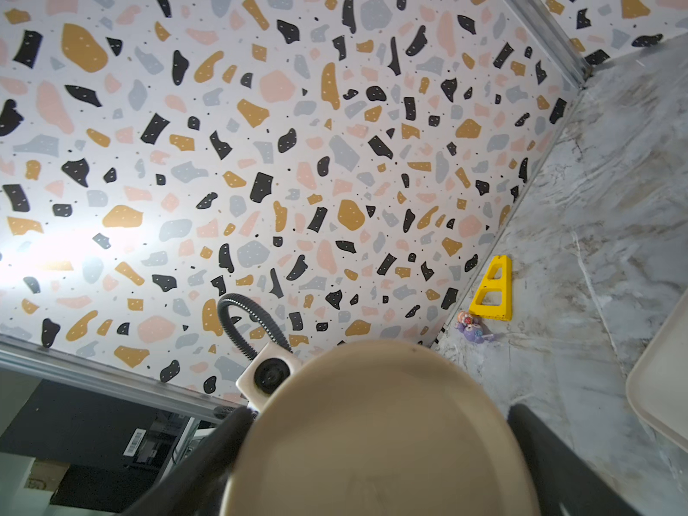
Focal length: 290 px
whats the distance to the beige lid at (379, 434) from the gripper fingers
12 mm.
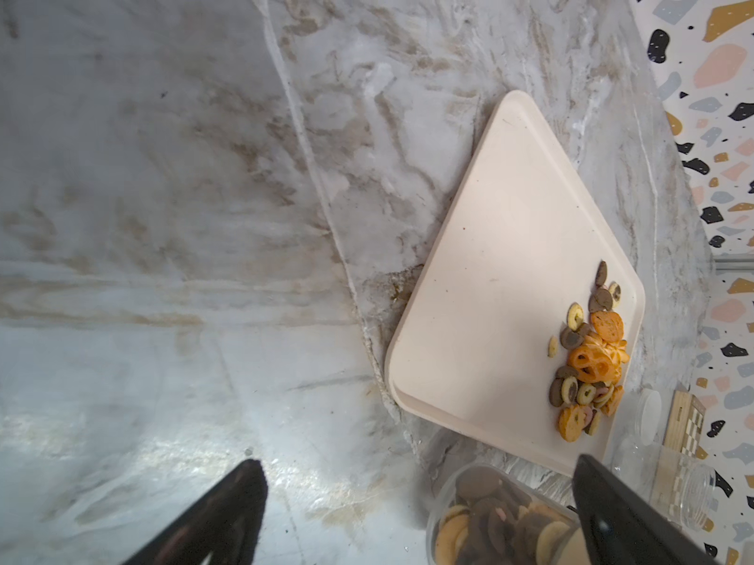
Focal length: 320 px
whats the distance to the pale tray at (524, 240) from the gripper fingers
251 mm.
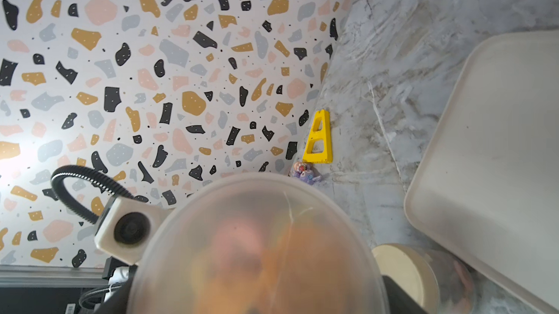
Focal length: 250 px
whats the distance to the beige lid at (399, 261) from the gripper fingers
259 mm.
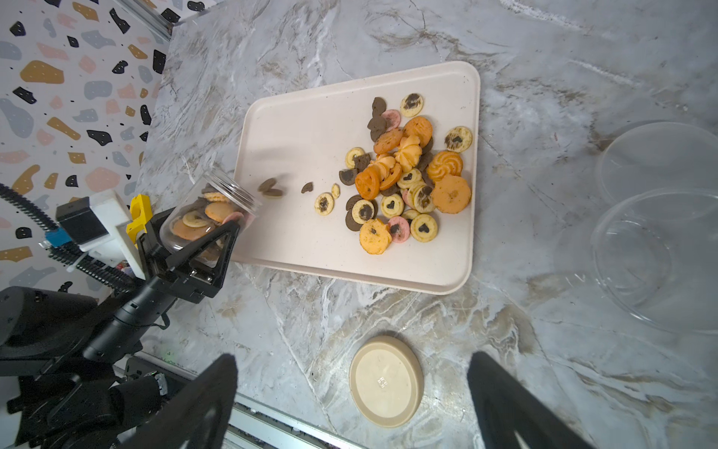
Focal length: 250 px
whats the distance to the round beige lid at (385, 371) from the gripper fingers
209 mm.
